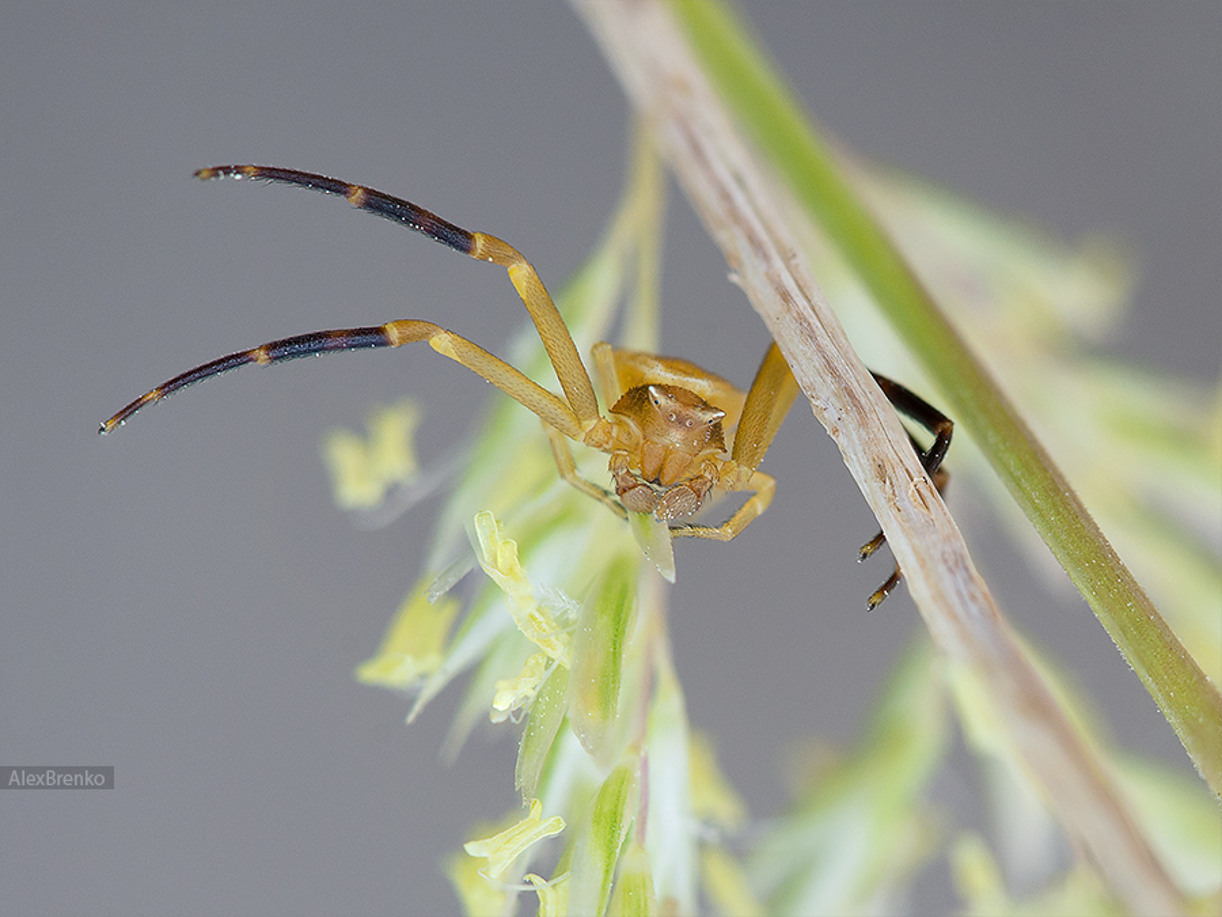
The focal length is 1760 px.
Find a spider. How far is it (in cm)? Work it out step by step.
Pixel: (636, 390)
Edge pixels: (201, 173), (941, 485)
Size in the image = sqrt((941 - 201)^2 + (485 - 173)^2) = 803 px
Physical size: about 1.7 cm
Depth = focal length * physical size / size in the image = 1760 * 1.7 / 803 = 3.7 cm
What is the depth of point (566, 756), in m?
0.039
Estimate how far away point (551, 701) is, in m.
0.037
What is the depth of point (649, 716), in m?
0.040
